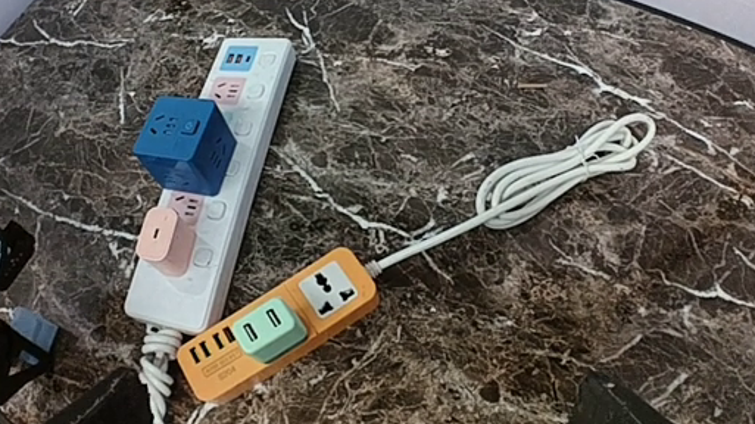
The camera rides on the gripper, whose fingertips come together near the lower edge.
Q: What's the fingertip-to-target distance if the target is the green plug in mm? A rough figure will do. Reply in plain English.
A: Distance from the claw tips to the green plug is estimated at 228 mm.
